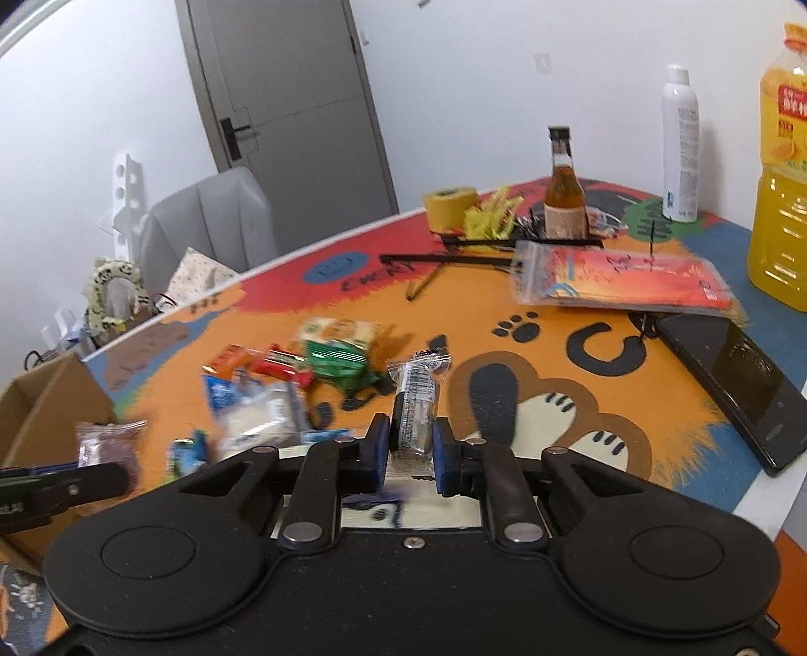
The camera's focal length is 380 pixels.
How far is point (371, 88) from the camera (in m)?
1.706
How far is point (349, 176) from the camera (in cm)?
193.4
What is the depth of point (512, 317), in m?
0.335
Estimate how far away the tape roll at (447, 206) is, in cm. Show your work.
Physical size ≈ 7.2 cm
Edges: (427, 214), (476, 204)
Apparent size = √((476 − 427)² + (214 − 204)²) = 50 px
Depth = focal length × physical size / apparent size = 380 × 7.2 / 50 = 54.7 cm
